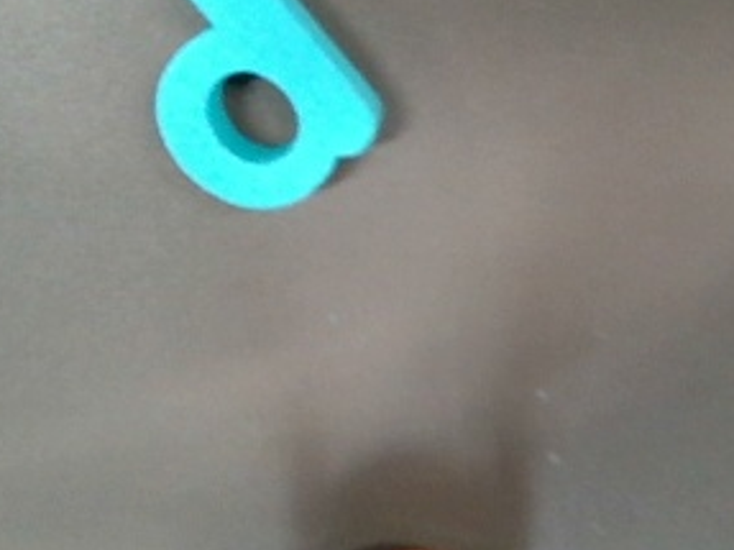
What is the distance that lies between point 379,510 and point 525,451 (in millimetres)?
26

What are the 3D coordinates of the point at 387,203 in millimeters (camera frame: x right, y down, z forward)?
(3, -10, 137)

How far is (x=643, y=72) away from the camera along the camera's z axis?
4.95 inches

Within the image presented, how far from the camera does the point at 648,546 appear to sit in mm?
157

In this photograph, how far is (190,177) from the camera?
13.8cm

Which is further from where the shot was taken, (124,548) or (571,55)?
(124,548)

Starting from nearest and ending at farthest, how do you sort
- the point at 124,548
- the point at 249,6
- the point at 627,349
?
the point at 249,6 < the point at 627,349 < the point at 124,548

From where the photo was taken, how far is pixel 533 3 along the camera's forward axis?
0.12m

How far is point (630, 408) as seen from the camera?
0.15m

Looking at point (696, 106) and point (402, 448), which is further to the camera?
point (402, 448)

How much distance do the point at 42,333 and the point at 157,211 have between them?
0.03 m

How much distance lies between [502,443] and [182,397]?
49 mm

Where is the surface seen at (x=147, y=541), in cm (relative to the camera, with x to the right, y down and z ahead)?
(-3.5, 4.3, 16.5)

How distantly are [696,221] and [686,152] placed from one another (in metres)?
0.01

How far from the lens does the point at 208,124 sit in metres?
0.13

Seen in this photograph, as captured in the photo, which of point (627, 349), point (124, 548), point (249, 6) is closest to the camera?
point (249, 6)

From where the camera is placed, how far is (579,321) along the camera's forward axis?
142 mm

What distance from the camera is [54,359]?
15.2cm

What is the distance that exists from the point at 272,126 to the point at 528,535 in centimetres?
7.7

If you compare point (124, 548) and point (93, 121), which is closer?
point (93, 121)

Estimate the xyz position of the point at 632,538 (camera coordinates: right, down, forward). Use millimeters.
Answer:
(43, 43, 157)

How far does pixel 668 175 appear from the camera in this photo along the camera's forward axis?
131mm

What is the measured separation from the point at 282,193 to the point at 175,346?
0.109ft
